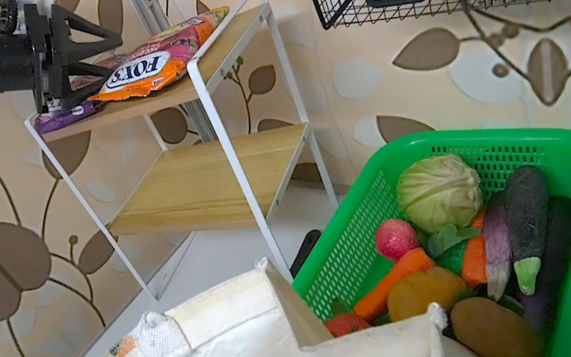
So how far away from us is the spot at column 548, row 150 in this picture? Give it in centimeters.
56.5 cm.
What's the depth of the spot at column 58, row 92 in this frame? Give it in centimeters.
46.7 cm.
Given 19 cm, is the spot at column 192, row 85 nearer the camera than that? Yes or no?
No.
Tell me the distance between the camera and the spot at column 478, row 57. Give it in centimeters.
56.8 cm.
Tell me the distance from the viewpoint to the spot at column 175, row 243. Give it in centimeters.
85.5 cm.
